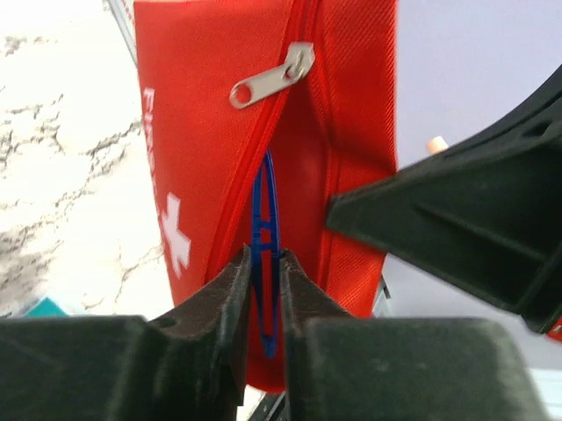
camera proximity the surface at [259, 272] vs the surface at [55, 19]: The surface at [259, 272].
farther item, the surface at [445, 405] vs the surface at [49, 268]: The surface at [49, 268].
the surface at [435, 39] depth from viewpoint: 52.7cm.
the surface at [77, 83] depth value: 29.4cm.
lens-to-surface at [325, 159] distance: 13.3cm.
